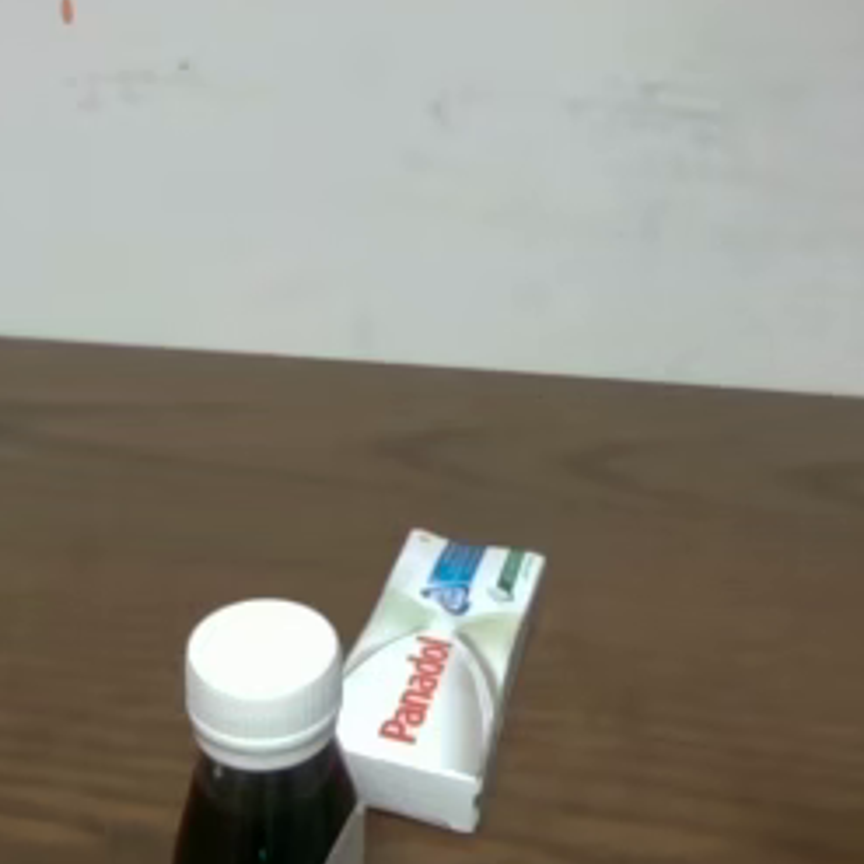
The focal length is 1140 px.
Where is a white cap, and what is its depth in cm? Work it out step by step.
Location: (260, 648)
Edges: (264, 599), (264, 767)
Apparent size = 767 − 599 = 168 px
Real size ≈ 3.4 cm
Depth = focal length × real size / apparent size = 1140 × 3.4 / 168 = 23.1 cm
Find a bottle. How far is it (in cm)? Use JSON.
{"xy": [267, 862], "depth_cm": 22.4}
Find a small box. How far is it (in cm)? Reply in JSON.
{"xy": [445, 631], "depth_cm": 36.7}
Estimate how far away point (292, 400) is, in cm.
57.2
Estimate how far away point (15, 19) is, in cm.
52.6
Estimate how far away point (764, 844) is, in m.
0.339
